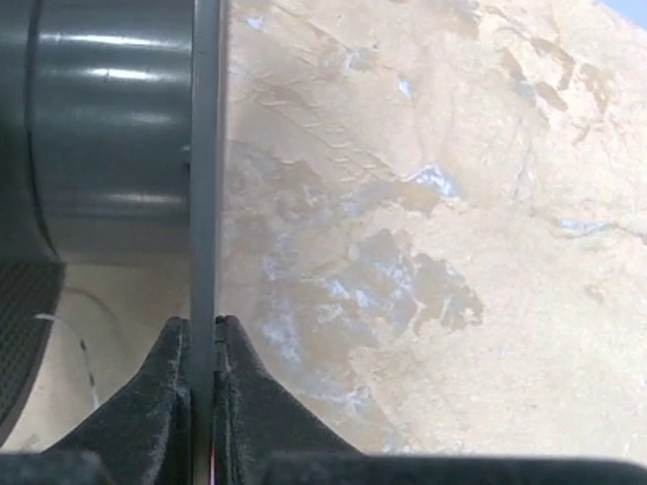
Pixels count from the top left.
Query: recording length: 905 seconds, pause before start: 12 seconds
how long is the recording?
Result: 905 seconds
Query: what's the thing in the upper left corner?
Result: it's a shiny, dark grey object with a rounded, cylinder-like surface.
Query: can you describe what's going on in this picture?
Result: a dark gripper reaches in from the bottom over a worn, beige surface with patchy brown and whitish marks. a shiny grey rounded object sits on the left, next to a thin grey strip that runs up and down the picture. there's also a dark textured thing and a thin pale strand near the lower left.
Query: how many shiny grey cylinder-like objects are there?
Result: just one
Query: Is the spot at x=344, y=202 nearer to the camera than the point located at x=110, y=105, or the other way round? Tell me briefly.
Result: I'd say the point located at x=110, y=105.
